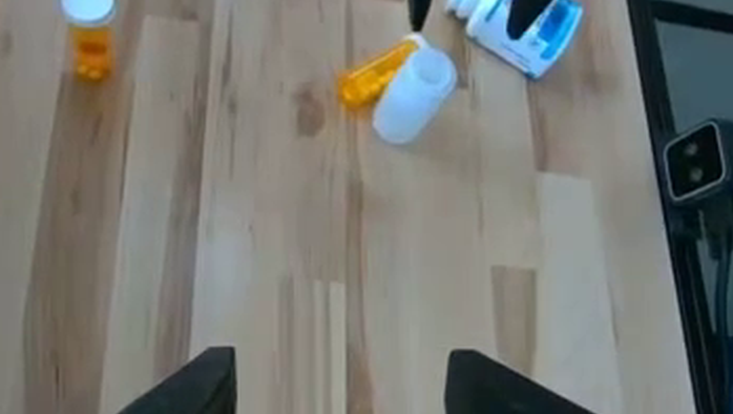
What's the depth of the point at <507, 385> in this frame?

3.6 in

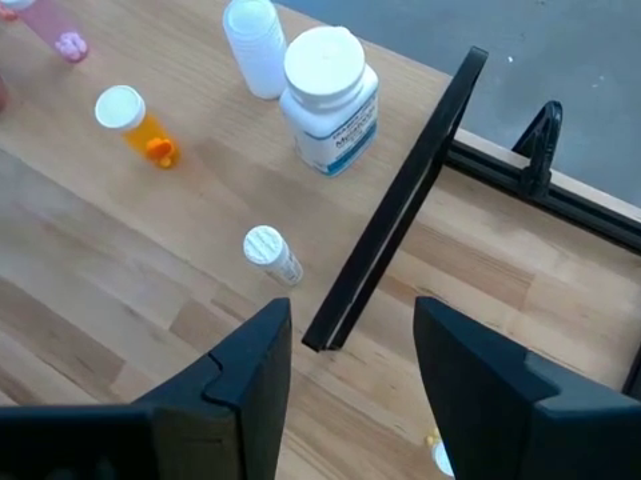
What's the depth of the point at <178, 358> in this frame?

16.0 in

